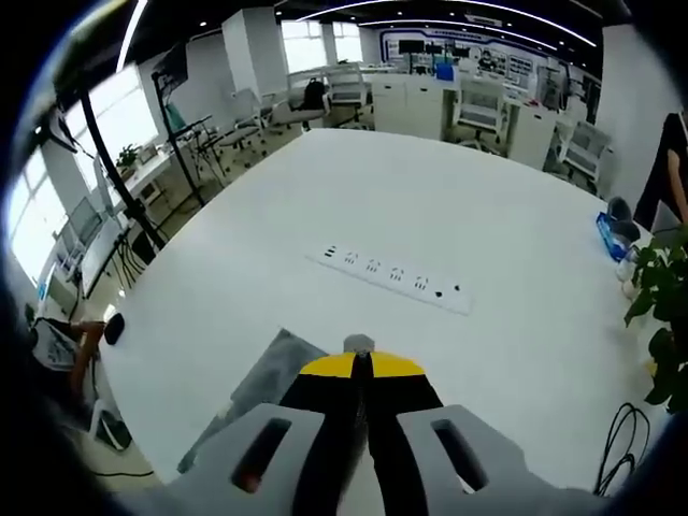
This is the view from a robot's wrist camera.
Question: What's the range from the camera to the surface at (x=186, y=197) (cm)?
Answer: The camera is 234.0 cm from the surface at (x=186, y=197).

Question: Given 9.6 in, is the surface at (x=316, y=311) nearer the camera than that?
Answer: no

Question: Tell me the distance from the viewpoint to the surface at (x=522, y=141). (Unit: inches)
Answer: Close to 65.8 in.

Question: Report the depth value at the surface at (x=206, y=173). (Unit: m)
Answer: 2.713 m from the camera.

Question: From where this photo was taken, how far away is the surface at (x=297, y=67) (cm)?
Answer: About 390.6 cm.

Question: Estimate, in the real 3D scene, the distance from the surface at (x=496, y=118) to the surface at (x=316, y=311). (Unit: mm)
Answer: About 2423 mm.

